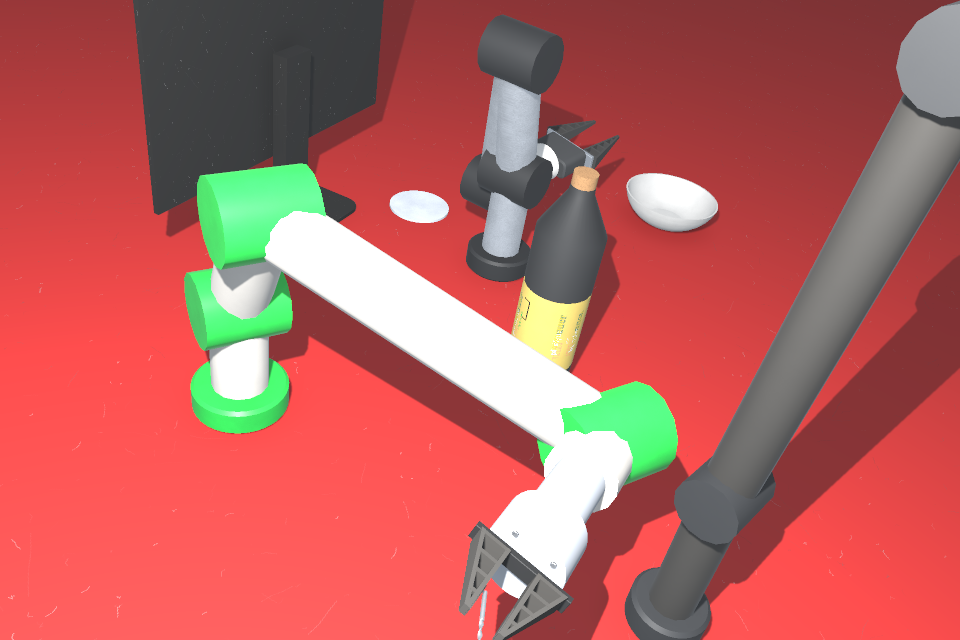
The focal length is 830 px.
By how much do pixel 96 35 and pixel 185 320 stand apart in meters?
1.05

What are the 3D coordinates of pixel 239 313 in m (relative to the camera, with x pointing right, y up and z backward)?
(-0.254, 0.007, -0.871)

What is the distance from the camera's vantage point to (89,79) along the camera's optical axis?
164.7 cm

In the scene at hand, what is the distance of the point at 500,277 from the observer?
50.83 inches

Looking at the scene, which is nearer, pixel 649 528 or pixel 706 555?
pixel 706 555

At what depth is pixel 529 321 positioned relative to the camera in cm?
104.0

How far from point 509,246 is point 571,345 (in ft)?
0.90

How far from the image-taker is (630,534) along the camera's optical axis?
938 millimetres

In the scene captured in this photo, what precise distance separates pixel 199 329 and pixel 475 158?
564mm

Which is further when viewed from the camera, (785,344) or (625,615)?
(625,615)

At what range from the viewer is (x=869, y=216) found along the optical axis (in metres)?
0.54

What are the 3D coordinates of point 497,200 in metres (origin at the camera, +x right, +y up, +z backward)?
(0.026, 0.180, -1.243)

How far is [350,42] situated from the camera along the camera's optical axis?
1.33 metres

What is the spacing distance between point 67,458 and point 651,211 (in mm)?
998

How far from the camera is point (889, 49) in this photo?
2.73 meters

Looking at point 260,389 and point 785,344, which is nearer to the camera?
point 785,344

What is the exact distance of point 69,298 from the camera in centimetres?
111.3
